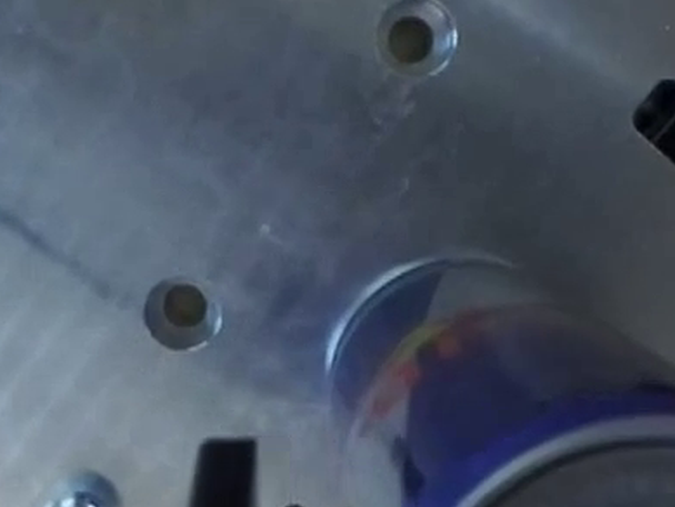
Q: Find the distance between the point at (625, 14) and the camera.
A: ~25.7 centimeters.
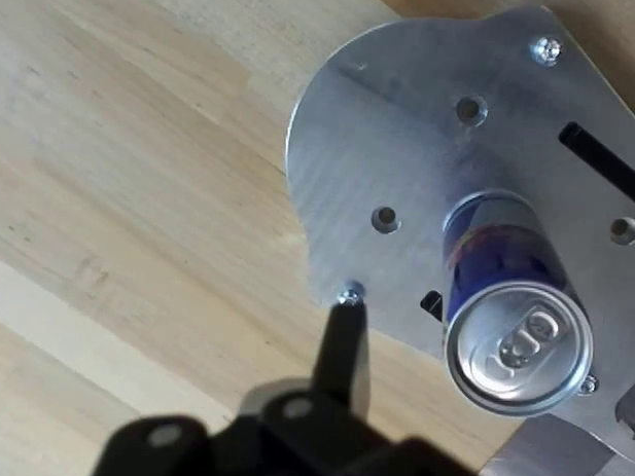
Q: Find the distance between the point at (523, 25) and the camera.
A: ~35.6 centimeters.
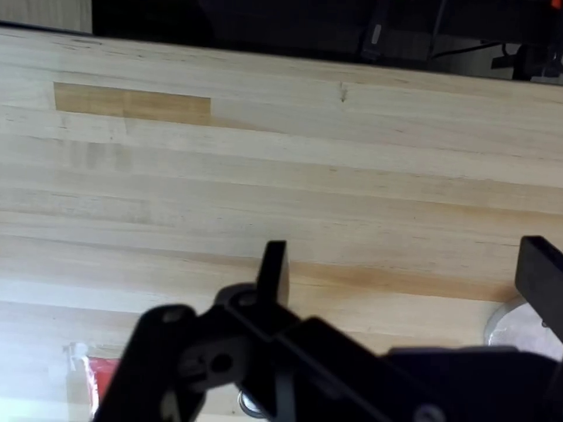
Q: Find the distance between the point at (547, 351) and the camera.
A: ~57.1 centimeters.
